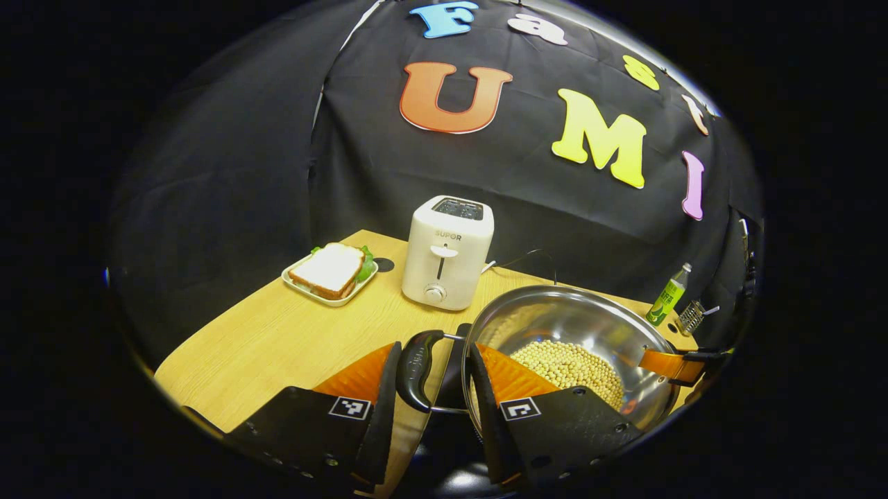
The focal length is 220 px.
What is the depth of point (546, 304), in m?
0.230
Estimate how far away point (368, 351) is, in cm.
23.5
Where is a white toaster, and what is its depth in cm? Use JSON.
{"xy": [451, 226], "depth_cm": 29.2}
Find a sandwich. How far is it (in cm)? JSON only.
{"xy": [337, 267], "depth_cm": 32.6}
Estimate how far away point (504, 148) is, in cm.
50.9
